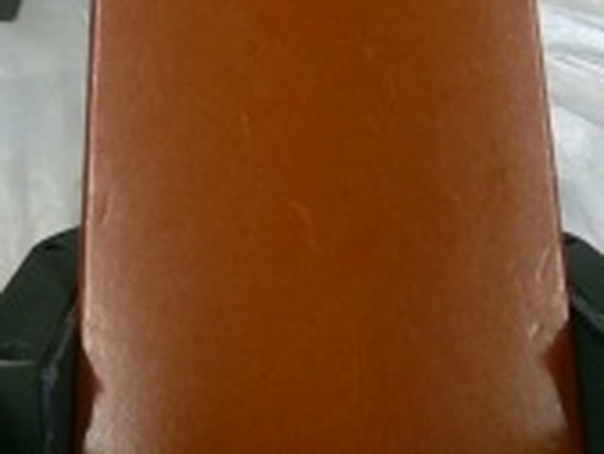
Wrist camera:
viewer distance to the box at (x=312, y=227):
0.07m
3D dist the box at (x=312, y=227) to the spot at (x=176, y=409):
0.02m
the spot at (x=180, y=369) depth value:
0.07m
